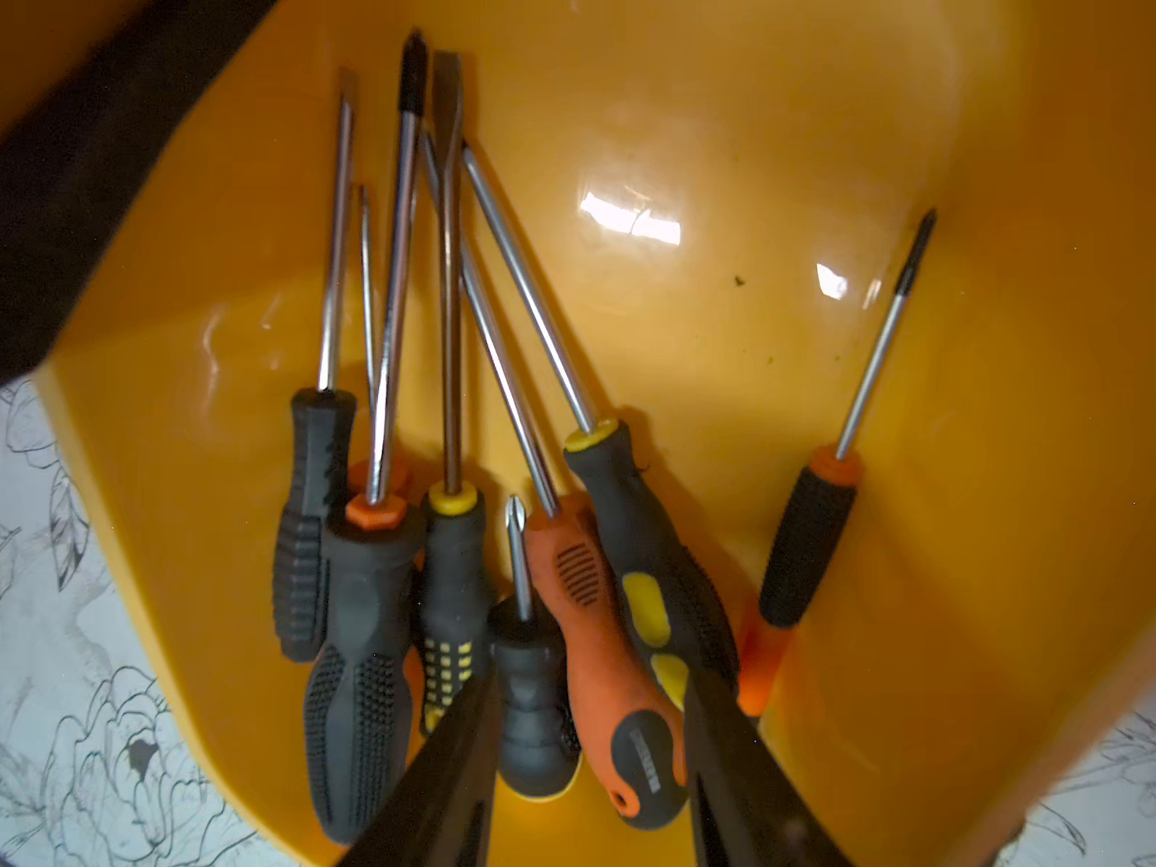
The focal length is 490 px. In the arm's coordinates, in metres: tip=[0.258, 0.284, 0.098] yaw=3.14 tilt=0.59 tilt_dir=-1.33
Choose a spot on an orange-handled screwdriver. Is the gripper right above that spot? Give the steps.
Orange-handled screwdriver: at (602, 630)
Going straight down, the gripper lands at: (615, 643)
Offset right in the picture: about -0.003 m
Offset up in the picture: about 0.004 m
Picture right, in the arm's axes = (cos(yaw), sin(yaw)) = (cos(3.14), sin(3.14)) = (-1.000, 0.002)
Picture up, in the arm's axes = (-sin(yaw), cos(yaw)) = (-0.002, -1.000)
Move = offset right * picture right + offset up * picture up = -0.003 * (-1.000, 0.002) + 0.004 * (-0.002, -1.000) = (0.003, -0.004) m
Target = tip + move = (0.258, 0.284) + (0.003, -0.004) = (0.261, 0.280) m
Length of the move = sqrt(0.003^2 + (-0.004)^2) = 0.005 m
Lined up (within 0.02 m)? 0.005 < 0.02, so yes
